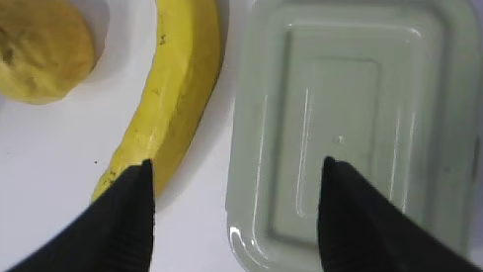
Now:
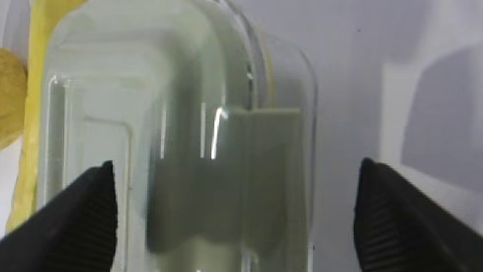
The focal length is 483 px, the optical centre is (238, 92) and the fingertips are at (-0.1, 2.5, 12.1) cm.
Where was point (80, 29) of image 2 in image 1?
out of view
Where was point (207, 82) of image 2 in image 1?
[460, 36]
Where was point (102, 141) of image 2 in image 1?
[342, 73]
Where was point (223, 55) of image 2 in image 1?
[475, 19]
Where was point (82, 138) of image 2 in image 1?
[314, 72]
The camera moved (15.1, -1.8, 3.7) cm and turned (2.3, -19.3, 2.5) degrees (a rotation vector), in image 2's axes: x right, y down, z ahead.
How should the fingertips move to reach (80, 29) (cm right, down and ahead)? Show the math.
Same point in image 1: out of view, so can't triangulate
Depth by eye ≈ 15.5 cm
Right of the camera = (x - centre x) · depth / focal length = (80 - 238) · 15.5 / 483 = -5.1 cm
Down from the camera = (y - centre y) · depth / focal length = (29 - 92) · 15.5 / 483 = -2.0 cm
From the fingertips = (right, down, depth) - fingertips = (-5.1, -2.0, 15.5) - (-0.1, 2.5, 12.1) = (-5.0, -4.5, 3.4) cm
Between the fingers? no
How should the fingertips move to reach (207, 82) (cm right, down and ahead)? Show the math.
Same point in image 1: (460, 36)
Lens distortion: small
Corrected for the turn = (460, 36) rotated by (-2.3, 19.3, -2.5) degrees = (699, 28)
Shift in x = 699 - 207 = 492 px
Pixels from centre = 699 - 238 = 461 px
Depth = (focal length · move right - pixels from centre · move ahead) / shift = (483 · 15.1 - 461 · 3.7) / 492 = (7293.3 - 1705.7) / 492 = 5587.6 / 492 = 11.4 cm
Right of the camera = (x - centre x) · depth / focal length = (207 - 238) · 11.4 / 483 = -0.7 cm
Down from the camera = (y - centre y) · depth / focal length = (82 - 92) · 11.4 / 483 = -0.2 cm
From the fingertips = (right, down, depth) - fingertips = (-0.7, -0.2, 11.4) - (-0.1, 2.5, 12.1) = (-0.6, -2.7, -0.7) cm
Between the fingers? no
